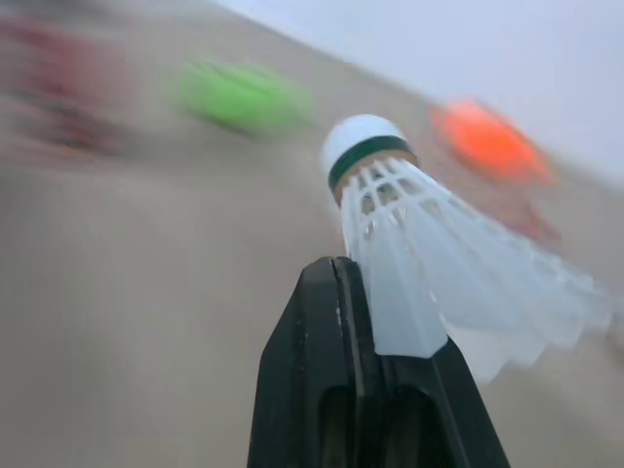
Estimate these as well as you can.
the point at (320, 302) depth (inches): 2.6
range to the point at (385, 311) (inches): 2.5
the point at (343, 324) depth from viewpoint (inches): 2.5
